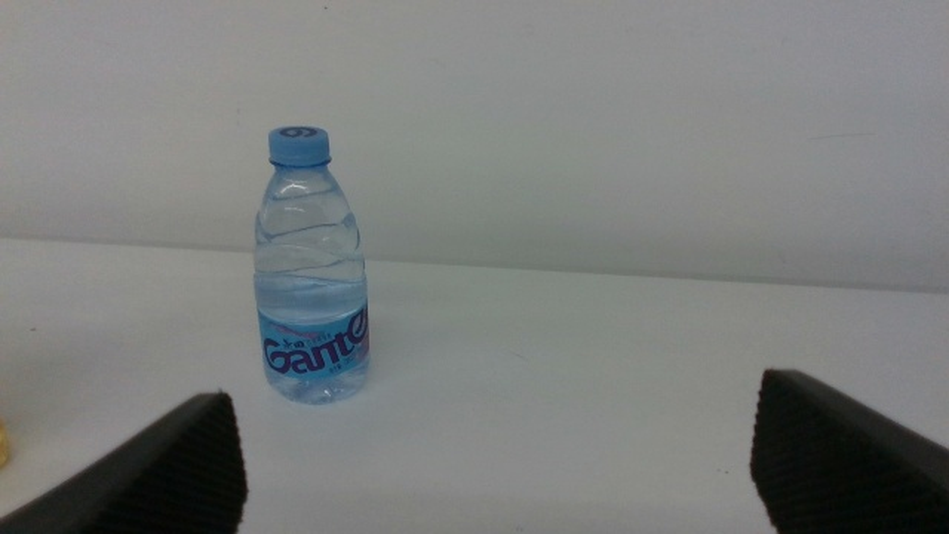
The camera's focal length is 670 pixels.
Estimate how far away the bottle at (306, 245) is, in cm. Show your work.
Real span ≈ 17.1 cm
Endpoints: (296, 126), (321, 402)
Span in the image = √((321 - 296)² + (402 - 126)²) = 277 px
Distance from the camera = focal length · real span / span in the image = 670 · 17.1 / 277 = 41.4 cm
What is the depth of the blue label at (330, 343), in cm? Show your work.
Real span ≈ 6.5 cm
Endpoints: (263, 347), (368, 341)
Span in the image = √((368 - 263)² + (347 - 341)²) = 105 px
Distance from the camera = focal length · real span / span in the image = 670 · 6.5 / 105 = 41.5 cm
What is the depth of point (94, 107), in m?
0.607
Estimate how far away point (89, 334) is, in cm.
48.1
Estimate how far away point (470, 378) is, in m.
0.461
